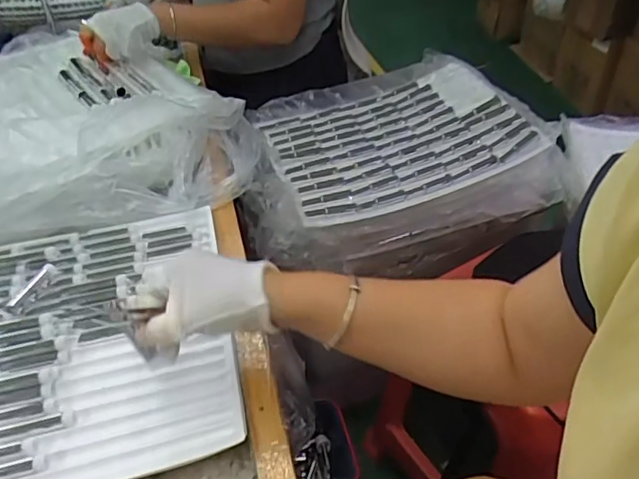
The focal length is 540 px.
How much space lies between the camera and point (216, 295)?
0.409 metres

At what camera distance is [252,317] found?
402 mm

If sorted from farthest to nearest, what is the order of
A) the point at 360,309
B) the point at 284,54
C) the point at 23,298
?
the point at 284,54, the point at 23,298, the point at 360,309

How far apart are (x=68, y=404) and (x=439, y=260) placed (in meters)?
0.644

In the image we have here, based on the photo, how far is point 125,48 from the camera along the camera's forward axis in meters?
0.887

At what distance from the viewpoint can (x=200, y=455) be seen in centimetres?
43.4

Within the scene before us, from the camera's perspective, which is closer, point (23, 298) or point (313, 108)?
point (23, 298)

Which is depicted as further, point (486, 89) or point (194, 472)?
point (486, 89)

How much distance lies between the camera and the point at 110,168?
2.119 feet

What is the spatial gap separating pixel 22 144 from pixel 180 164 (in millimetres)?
193

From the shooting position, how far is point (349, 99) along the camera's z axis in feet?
3.442

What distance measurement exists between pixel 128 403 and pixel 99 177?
0.286 metres

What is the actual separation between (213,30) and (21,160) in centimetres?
45.7

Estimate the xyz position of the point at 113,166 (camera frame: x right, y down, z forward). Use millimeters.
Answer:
(-245, -87, 649)

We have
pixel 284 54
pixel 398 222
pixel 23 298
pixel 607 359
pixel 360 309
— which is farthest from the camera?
pixel 284 54

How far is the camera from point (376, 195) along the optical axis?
2.748 feet

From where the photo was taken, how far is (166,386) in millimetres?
485

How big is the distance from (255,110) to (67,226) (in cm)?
46.1

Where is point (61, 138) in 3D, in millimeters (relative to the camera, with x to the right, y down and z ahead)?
(-327, -128, 690)

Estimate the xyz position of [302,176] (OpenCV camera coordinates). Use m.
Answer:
(-0.027, -0.101, 0.872)

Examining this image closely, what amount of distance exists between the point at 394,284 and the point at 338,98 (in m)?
0.685

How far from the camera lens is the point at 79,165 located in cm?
63.5

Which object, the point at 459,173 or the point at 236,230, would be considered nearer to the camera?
the point at 236,230
